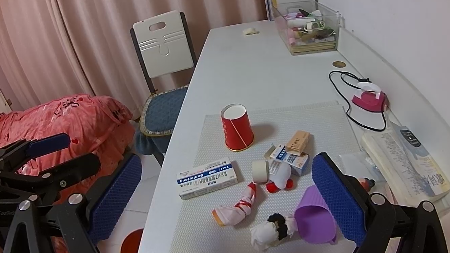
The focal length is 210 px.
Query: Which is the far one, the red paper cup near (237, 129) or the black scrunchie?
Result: the red paper cup
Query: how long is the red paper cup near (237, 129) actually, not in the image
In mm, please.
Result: 100 mm
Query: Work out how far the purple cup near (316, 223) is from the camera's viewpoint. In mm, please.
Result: 241 mm
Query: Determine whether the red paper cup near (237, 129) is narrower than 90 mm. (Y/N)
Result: Y
